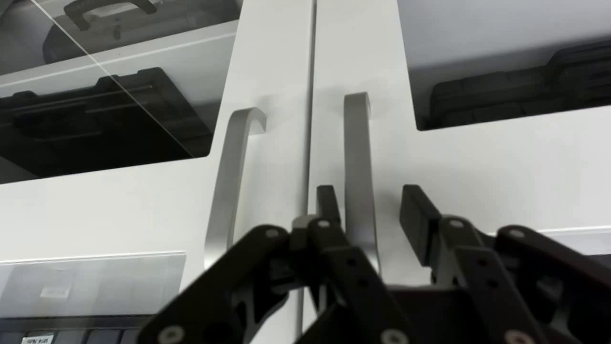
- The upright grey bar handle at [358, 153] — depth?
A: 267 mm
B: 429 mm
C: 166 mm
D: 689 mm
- C: 166 mm
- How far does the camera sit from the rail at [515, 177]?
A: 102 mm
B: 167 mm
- B: 167 mm
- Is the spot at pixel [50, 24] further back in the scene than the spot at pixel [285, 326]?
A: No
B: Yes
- B: Yes
